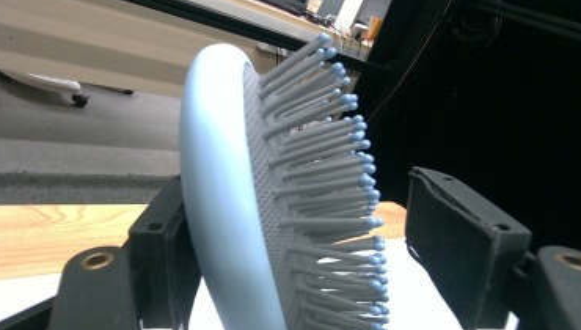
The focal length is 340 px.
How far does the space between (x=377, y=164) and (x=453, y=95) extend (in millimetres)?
390

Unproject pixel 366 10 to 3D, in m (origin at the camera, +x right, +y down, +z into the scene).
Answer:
(1.025, -2.094, 4.698)

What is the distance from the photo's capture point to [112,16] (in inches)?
41.50

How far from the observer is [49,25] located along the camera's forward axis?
992 millimetres

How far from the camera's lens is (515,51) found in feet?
3.81

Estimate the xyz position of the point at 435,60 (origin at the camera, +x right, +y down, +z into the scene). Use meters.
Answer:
(0.538, -0.388, 1.296)

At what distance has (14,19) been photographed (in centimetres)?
94.5

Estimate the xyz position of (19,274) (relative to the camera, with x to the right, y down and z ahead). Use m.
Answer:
(-0.194, 0.078, 0.231)

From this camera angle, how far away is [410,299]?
35.8 centimetres

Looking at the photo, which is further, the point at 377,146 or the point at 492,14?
the point at 377,146

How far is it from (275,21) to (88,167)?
35.54 inches

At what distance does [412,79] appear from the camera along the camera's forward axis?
1.29 meters

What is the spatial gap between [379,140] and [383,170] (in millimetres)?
152

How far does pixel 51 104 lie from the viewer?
1515 millimetres

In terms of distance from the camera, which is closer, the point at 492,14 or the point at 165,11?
the point at 165,11

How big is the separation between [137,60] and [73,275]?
128.0 centimetres

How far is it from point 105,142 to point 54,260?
4.452 feet

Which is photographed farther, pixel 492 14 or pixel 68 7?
pixel 492 14

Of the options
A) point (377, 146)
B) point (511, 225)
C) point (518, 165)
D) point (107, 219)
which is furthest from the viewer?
point (377, 146)

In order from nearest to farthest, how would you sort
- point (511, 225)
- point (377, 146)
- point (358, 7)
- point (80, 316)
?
point (80, 316), point (511, 225), point (377, 146), point (358, 7)

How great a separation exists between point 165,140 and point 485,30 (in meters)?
1.41

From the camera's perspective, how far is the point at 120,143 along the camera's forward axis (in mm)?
1481

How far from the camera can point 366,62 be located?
1246 mm
